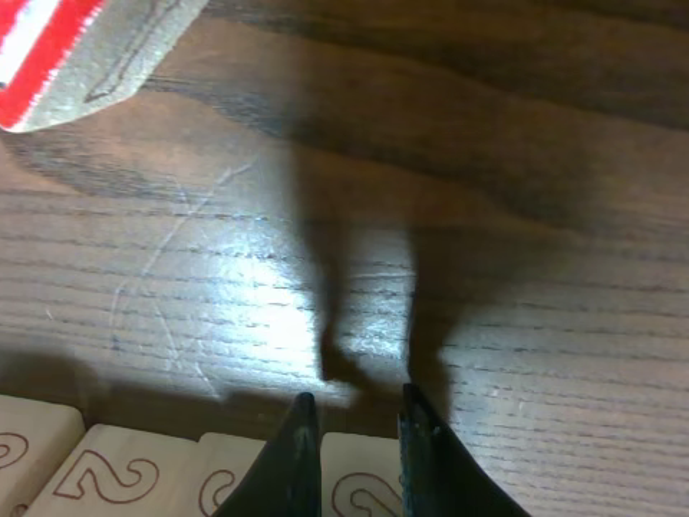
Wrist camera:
Q: For this image, is the camera closer to the surface at (361,62) or not, when compared with the surface at (541,418)?
A: yes
Q: Given the surface at (661,65) and the surface at (450,382), return the one farther from the camera.
A: the surface at (450,382)
Q: At what distance from the camera does the surface at (338,402) appear? Roughly is fine.
A: 11 cm
Q: Work out how far the surface at (76,432) is from the camera's viewpoint. Roughly is fine.
A: 11 cm
Q: From this vantage point, how far off is the surface at (662,417)? Roughly is fine.
A: 10 cm
Q: how far the surface at (76,432) from the surface at (541,418)
Roughly is fine.
A: 11 cm
